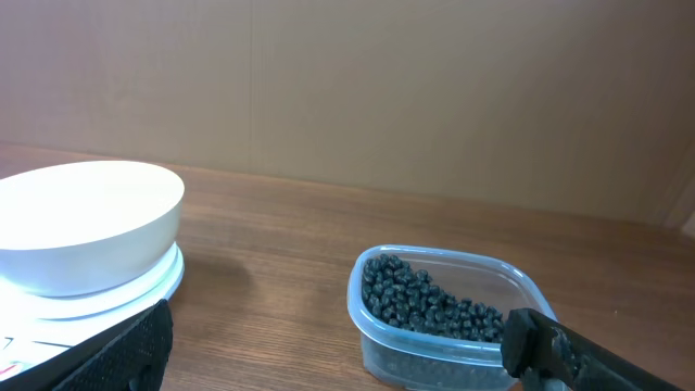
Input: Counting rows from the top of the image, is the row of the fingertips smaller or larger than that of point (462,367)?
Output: smaller
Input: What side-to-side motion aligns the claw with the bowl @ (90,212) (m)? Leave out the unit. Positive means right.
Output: -0.27
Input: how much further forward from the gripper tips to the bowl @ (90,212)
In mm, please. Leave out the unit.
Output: 256
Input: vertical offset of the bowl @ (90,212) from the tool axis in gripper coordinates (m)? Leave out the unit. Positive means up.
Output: -0.10
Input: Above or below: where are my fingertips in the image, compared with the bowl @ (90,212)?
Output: below
